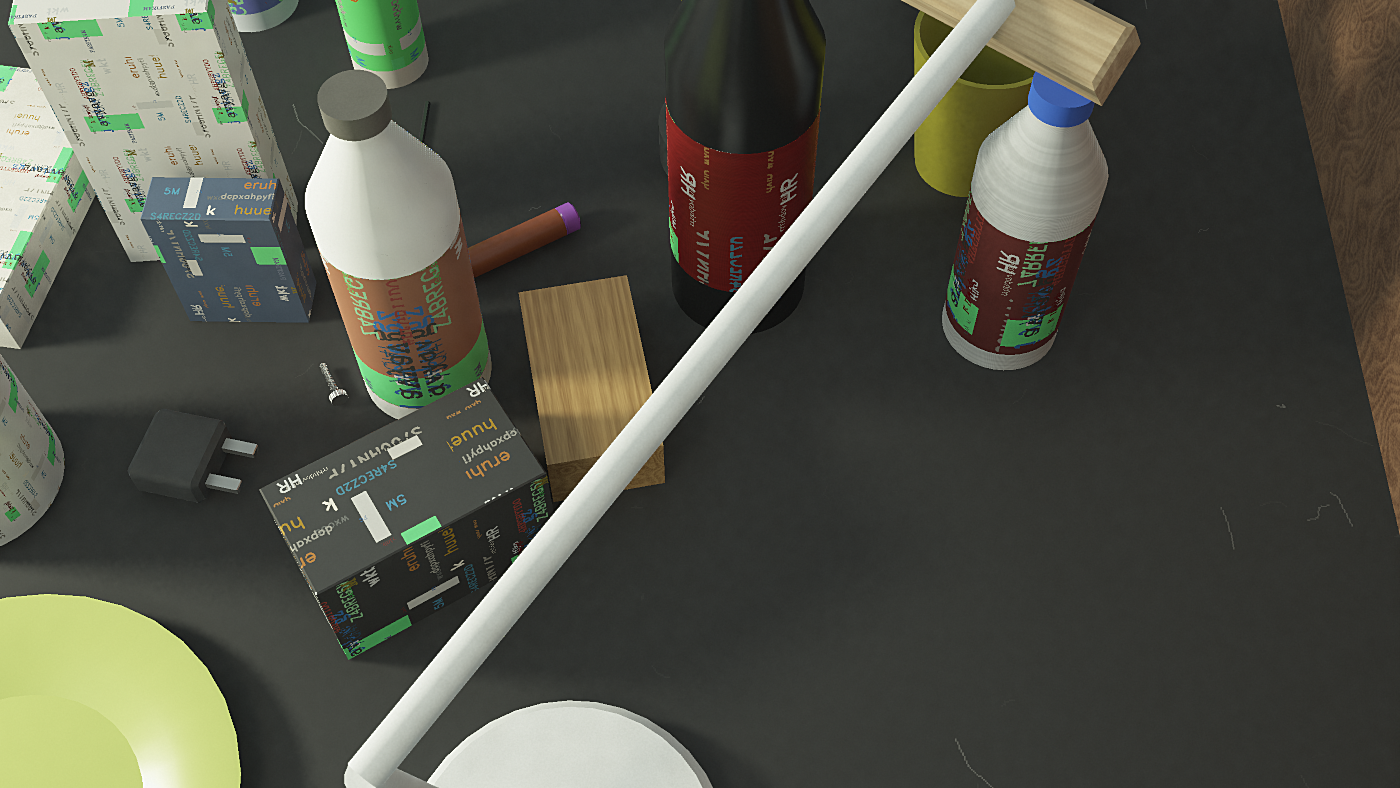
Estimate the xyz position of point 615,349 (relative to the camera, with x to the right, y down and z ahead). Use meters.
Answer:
(-0.044, -0.023, 0.798)

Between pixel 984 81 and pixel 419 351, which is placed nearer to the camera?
pixel 419 351

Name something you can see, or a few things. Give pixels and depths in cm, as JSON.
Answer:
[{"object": "charger", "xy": [186, 456], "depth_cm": 78.4}, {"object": "bottle", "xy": [1025, 230], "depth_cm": 73.6}]

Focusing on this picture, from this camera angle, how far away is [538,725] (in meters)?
0.708

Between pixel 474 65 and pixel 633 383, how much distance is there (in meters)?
0.289

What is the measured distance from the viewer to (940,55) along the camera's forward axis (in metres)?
0.515

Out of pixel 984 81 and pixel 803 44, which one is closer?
pixel 803 44

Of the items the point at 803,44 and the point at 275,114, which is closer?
the point at 803,44

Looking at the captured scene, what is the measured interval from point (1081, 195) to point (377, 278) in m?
0.335

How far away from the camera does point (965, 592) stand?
0.764 meters

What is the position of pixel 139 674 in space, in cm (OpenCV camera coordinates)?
(-26.9, 13.4, 72.9)

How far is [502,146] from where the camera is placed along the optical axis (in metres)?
0.926

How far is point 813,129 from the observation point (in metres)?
0.739

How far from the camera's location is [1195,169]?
0.914 metres

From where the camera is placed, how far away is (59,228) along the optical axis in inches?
34.23

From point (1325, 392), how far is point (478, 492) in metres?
0.461

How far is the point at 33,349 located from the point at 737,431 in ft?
1.294

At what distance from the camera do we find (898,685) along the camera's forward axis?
2.419 feet
